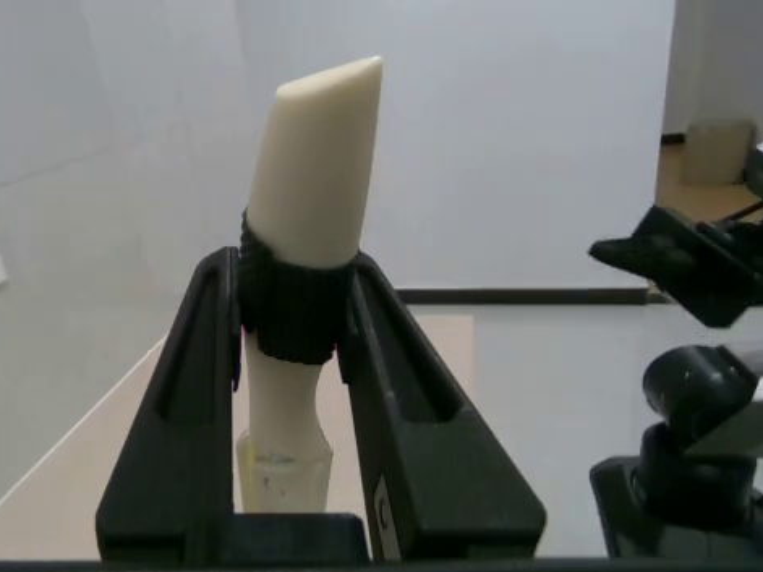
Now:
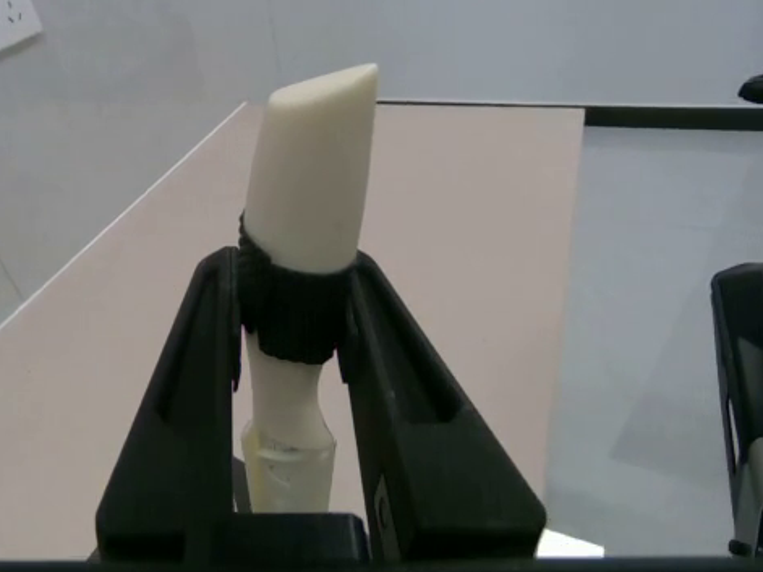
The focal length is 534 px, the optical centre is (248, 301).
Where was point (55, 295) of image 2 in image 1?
[0, 522]
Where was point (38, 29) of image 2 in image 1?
[3, 278]
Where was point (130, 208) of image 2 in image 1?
[78, 422]
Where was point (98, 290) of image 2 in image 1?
[43, 514]
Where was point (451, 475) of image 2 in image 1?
on the gripper
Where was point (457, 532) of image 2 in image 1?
on the gripper
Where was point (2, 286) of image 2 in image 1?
out of view
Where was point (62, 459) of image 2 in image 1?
out of view
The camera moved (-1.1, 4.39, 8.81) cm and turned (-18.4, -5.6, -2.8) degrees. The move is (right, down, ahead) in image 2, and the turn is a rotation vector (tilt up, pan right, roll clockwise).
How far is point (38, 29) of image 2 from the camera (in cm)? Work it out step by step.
Same point in image 1: (3, 278)
Lens distortion: small
With the camera's turn undone = (3, 278) rotated by (18.4, 5.6, 2.8) degrees = (55, 91)
Disparity in y = 91 − 29 = 62 px
Pixels from centre = 91 − 301 = -210 px
Depth = (focal length × move down − pixels from centre × move ahead) ÷ disparity = (534 × 4.39 − (-210) × 8.81) ÷ 62 = (2344.26 − (-1850.1)) ÷ 62 = 4194.36 ÷ 62 = 67.7 cm
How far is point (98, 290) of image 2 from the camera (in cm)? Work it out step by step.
Same point in image 1: (43, 514)
Lens distortion: small
With the camera's turn undone = (43, 514) rotated by (18.4, 5.6, 2.8) degrees = (107, 321)
Disparity in y = 321 − 290 = 31 px
Pixels from centre = 321 − 301 = 20 px
Depth = (focal length × move down − pixels from centre × move ahead) ÷ disparity = (534 × 4.39 − 20 × 8.81) ÷ 31 = (2344.26 − 176.2) ÷ 31 = 2168.06 ÷ 31 = 69.9 cm
